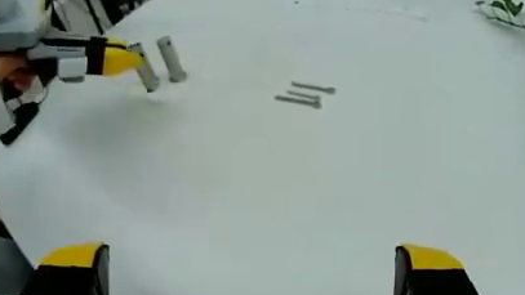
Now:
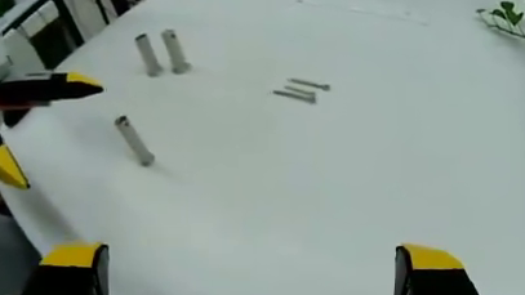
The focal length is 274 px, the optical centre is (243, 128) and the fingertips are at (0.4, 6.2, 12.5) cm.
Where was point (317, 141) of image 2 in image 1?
[324, 146]
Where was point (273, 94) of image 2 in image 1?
[276, 100]
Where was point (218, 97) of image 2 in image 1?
[219, 104]
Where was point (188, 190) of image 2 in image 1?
[192, 200]
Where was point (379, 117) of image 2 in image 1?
[386, 119]
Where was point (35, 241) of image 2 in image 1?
[33, 259]
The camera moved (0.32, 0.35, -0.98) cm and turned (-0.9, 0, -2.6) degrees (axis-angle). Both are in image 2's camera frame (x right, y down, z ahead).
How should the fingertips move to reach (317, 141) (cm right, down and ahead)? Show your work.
Match in image 1: (324, 146)
Lens distortion: small
With the camera's turn undone = (324, 146) rotated by (0.9, 0, 2.6) degrees = (323, 145)
Shift in x = 323 - 317 = 6 px, too small to triangulate
Depth: about 25.9 cm
Right of the camera: about 7.3 cm
Down from the camera: about 1.2 cm
From the fingertips = (right, down, depth) - fingertips = (7.3, 1.2, 25.9) - (0.4, 6.2, 12.5) = (6.9, -5.0, 13.4) cm
Between the fingers? no
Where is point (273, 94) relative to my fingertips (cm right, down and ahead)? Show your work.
Match in image 1: (276, 100)
Lens distortion: small
With the camera's turn undone = (276, 100) rotated by (0.9, 0, 2.6) degrees = (277, 97)
Shift in x = 277 - 273 = 4 px, too small to triangulate
Depth: about 31.6 cm
Right of the camera: about 3.6 cm
Down from the camera: about -4.0 cm
From the fingertips = (right, down, depth) - fingertips = (3.6, -4.0, 31.6) - (0.4, 6.2, 12.5) = (3.2, -10.2, 19.1) cm
Between the fingers? no
